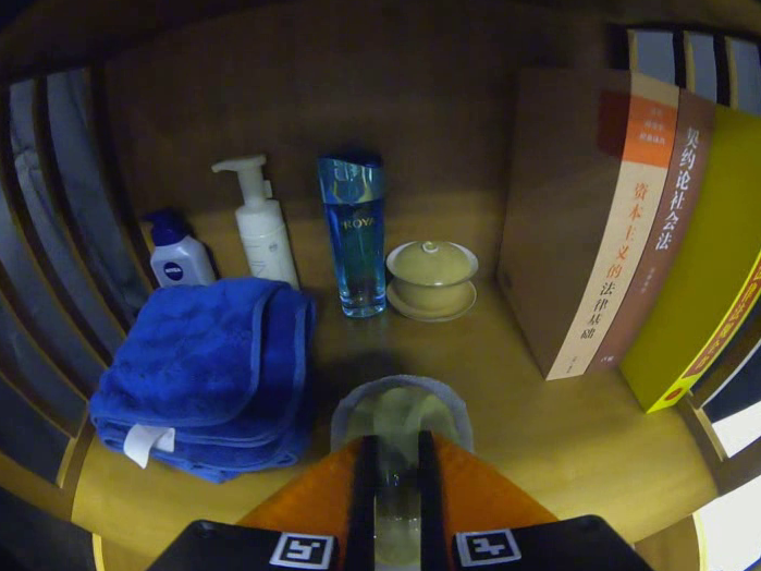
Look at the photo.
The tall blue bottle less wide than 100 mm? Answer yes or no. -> yes
